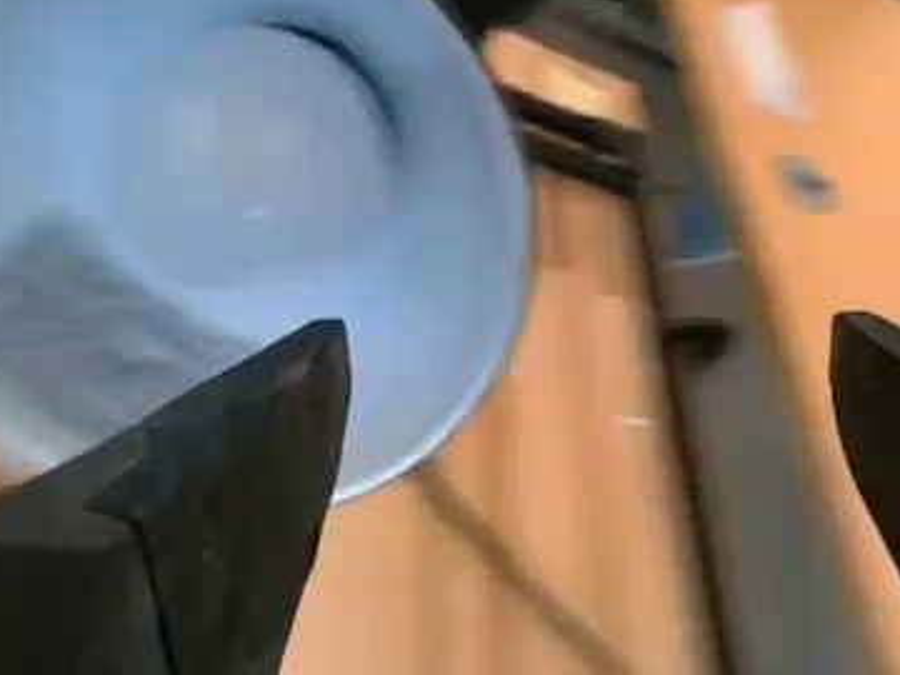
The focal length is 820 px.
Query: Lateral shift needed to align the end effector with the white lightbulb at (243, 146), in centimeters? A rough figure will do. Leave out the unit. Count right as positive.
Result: -7
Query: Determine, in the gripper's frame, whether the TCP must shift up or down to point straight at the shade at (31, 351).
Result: down
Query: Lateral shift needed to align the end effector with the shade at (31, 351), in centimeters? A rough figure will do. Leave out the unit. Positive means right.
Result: -11
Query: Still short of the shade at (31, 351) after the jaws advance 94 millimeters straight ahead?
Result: no
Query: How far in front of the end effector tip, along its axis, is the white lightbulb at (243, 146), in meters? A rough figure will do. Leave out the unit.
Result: 0.08
